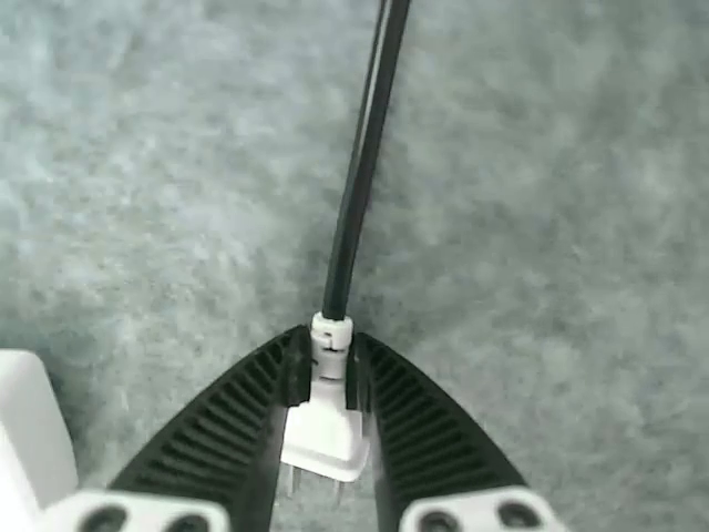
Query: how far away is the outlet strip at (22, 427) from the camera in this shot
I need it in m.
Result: 0.115 m
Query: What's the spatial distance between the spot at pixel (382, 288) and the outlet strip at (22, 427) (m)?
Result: 0.089 m
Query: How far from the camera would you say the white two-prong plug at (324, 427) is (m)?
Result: 0.125 m
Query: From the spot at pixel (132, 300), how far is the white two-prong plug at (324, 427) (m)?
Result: 0.057 m
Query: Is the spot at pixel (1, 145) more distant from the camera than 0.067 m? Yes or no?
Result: yes
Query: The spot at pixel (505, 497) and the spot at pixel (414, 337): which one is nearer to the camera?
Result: the spot at pixel (505, 497)
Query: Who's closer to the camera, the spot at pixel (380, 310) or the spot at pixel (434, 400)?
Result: the spot at pixel (434, 400)
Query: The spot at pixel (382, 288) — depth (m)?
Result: 0.121 m
